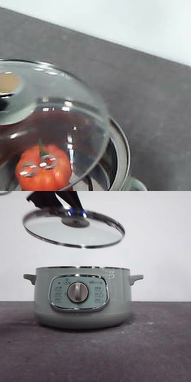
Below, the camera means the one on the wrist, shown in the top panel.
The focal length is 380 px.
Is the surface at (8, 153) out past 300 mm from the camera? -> yes
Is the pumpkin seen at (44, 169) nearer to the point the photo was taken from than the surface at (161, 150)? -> yes
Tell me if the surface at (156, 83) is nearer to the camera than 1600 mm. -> yes
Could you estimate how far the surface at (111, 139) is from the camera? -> roughly 540 mm
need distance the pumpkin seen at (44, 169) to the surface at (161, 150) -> roughly 256 mm
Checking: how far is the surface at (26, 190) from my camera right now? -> roughly 541 mm
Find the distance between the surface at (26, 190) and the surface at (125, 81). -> roughly 378 mm
